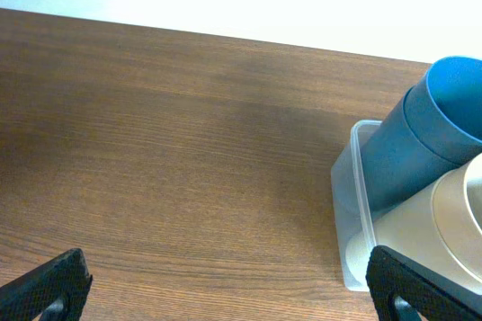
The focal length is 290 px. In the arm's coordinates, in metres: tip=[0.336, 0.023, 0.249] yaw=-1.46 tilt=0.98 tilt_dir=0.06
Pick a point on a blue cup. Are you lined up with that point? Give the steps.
Blue cup: at (460, 105)
Spot straight below the gripper: (213, 307)
Gap right in the picture ≈ 0.216 m
Gap up in the picture ≈ 0.156 m
Picture right, in the arm's axes = (cos(yaw), sin(yaw)) = (cos(-1.46), sin(-1.46)) = (0.111, -0.994)
Picture up, in the arm's axes = (-sin(yaw), cos(yaw)) = (0.994, 0.111)
Move = gap right × picture right + gap up × picture up = 0.216 × (0.111, -0.994) + 0.156 × (0.994, 0.111) = (0.179, -0.197) m
Goal = tip + move = (0.336, 0.023) + (0.179, -0.197) = (0.515, -0.174) m
Distance to move = √(0.179² + (-0.197)²) = 0.266 m
Lined up (within 0.02 m)? 0.266 ≥ 0.02, so no
